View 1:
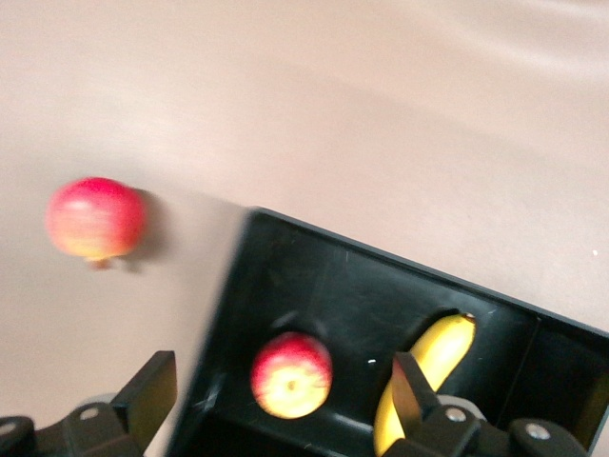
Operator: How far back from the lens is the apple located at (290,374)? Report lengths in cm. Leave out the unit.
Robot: 32.6
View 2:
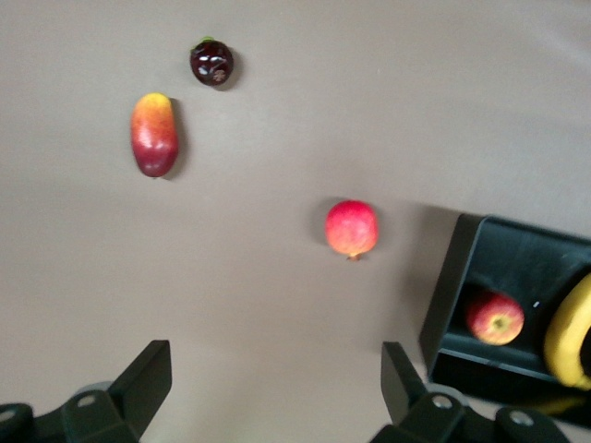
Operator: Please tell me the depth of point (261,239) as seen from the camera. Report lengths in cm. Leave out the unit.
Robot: 57.0
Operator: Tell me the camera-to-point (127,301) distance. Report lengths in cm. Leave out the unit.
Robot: 61.6
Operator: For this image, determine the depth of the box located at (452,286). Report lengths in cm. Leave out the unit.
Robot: 47.0
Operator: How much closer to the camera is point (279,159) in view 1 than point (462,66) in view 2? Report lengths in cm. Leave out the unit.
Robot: 11.5
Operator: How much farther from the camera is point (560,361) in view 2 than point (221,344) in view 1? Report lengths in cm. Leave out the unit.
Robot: 15.1
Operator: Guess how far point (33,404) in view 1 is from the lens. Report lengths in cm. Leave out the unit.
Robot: 40.5
